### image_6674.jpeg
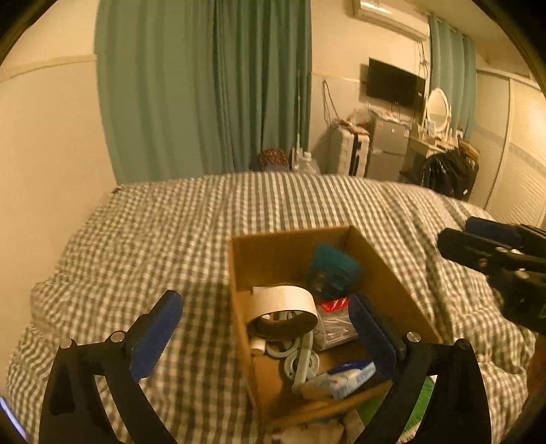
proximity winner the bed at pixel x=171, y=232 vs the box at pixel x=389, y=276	the box
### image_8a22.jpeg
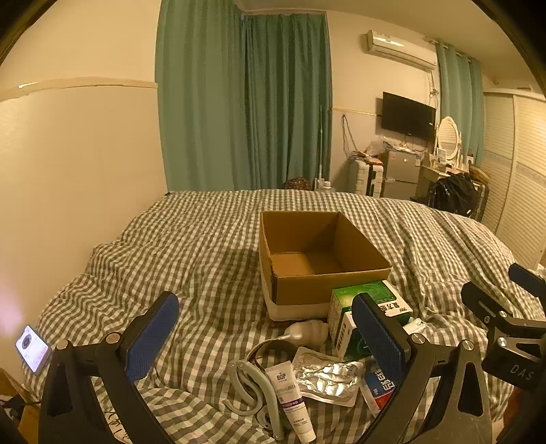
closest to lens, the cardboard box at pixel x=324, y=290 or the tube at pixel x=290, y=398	the tube
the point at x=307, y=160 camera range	233 centimetres
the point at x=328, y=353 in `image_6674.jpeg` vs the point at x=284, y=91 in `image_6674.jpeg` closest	the point at x=328, y=353 in `image_6674.jpeg`
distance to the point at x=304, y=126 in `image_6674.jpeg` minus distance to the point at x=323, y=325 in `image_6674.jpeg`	170 centimetres
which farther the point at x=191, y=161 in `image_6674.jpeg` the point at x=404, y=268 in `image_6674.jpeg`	the point at x=191, y=161 in `image_6674.jpeg`
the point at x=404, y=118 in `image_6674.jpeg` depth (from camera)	167 centimetres
